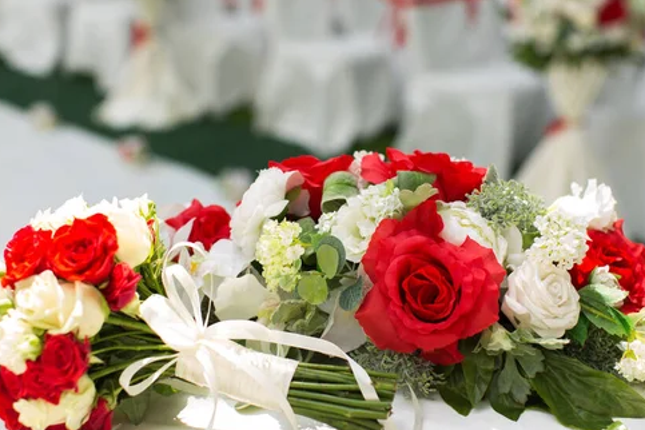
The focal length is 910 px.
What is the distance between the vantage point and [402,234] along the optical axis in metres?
1.15

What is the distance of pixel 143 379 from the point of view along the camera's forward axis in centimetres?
115

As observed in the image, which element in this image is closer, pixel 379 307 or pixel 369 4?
pixel 379 307

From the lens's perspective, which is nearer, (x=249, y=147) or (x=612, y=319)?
(x=612, y=319)

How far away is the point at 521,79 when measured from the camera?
469 cm

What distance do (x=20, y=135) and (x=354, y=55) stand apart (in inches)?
89.5

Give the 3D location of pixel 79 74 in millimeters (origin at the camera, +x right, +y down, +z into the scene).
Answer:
(-1996, -1157, 7430)

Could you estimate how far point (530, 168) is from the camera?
4.07 meters

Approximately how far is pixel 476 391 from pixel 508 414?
5cm

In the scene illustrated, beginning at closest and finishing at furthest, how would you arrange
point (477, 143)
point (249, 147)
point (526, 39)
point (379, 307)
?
point (379, 307)
point (526, 39)
point (477, 143)
point (249, 147)

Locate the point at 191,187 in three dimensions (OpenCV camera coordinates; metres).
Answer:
(-0.70, -0.15, 4.84)

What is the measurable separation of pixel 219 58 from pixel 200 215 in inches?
195

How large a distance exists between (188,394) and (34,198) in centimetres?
378

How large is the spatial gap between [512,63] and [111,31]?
127 inches

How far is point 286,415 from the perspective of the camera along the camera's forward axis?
112cm

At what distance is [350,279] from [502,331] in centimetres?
21

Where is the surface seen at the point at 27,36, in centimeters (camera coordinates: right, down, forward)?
(-251, -151, 768)

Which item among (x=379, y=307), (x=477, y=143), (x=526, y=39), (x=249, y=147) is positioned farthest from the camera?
(x=249, y=147)

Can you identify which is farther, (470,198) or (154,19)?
(154,19)

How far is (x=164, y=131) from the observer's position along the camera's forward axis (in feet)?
19.4

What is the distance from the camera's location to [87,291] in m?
1.06

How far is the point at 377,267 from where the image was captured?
1.15 metres

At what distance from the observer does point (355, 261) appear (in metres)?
1.18
